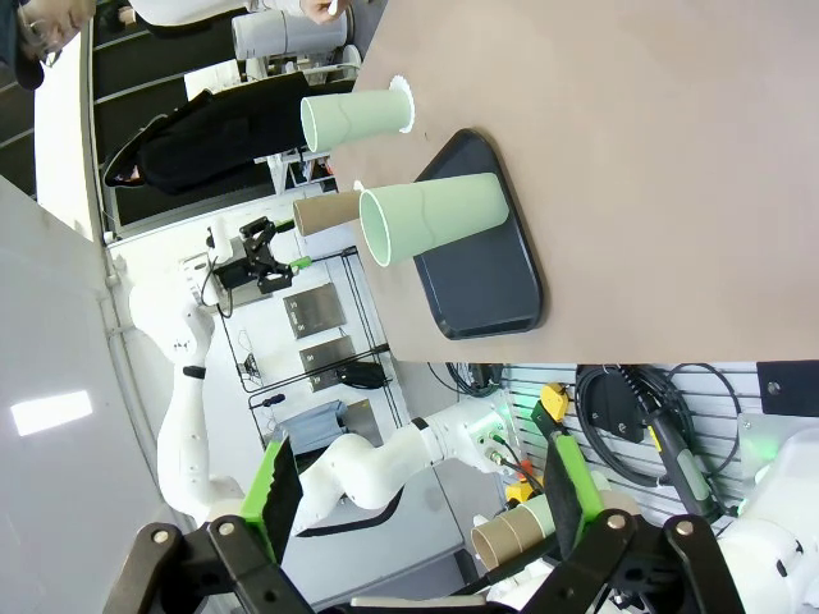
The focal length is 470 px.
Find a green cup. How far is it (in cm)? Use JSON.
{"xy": [337, 118], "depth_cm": 62.7}
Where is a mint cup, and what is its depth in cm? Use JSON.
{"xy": [407, 220], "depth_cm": 47.0}
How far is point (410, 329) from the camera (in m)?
1.010
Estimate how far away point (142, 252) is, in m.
3.747
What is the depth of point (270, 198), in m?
4.189
